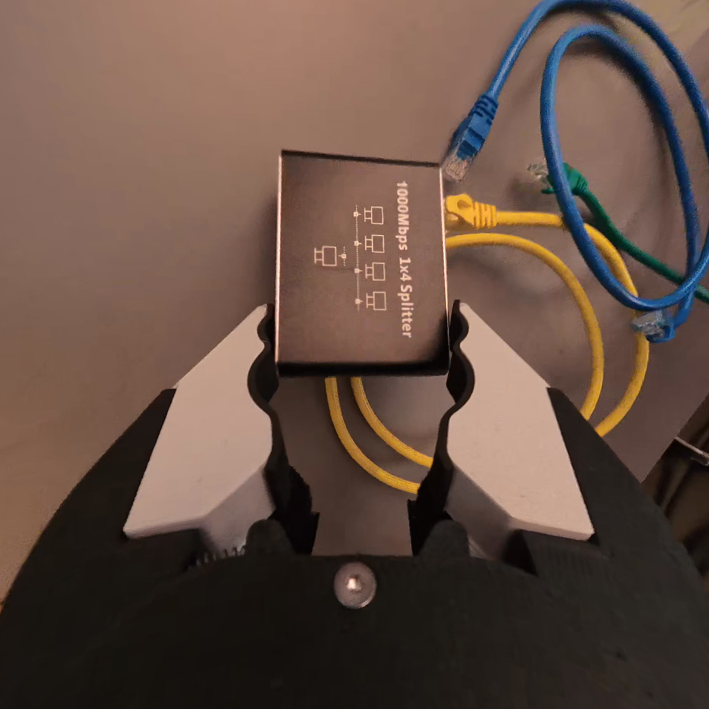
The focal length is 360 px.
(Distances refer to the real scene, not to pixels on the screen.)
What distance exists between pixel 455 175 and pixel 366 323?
109 mm

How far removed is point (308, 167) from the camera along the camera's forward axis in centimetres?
12.4

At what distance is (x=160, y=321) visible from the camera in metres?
0.15

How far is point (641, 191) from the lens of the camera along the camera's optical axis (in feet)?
0.75

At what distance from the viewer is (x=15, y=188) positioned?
128 mm

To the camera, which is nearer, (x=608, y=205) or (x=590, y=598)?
(x=590, y=598)

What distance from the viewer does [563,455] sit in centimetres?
7.2

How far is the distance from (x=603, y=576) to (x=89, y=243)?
18.1 cm

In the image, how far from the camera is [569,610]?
0.159 ft

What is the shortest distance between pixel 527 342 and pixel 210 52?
0.22 metres

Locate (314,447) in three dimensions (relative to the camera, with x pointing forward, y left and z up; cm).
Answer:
(19.6, 2.1, -4.9)

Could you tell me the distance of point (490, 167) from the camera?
0.19 metres

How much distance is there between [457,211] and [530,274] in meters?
0.09

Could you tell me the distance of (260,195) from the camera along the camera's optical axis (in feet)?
0.51

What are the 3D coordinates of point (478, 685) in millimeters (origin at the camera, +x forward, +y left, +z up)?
(43, -15, -38)

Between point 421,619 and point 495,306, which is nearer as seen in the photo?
point 421,619

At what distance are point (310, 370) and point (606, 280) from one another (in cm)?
15.4

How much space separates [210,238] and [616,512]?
0.526 ft

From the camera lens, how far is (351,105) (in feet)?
0.51

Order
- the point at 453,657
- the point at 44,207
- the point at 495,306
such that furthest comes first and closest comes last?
the point at 495,306
the point at 44,207
the point at 453,657

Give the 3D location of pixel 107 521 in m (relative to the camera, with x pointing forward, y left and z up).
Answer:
(0.065, 0.043, -0.029)

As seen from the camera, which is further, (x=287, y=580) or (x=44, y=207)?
(x=44, y=207)

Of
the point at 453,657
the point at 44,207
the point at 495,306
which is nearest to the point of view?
the point at 453,657
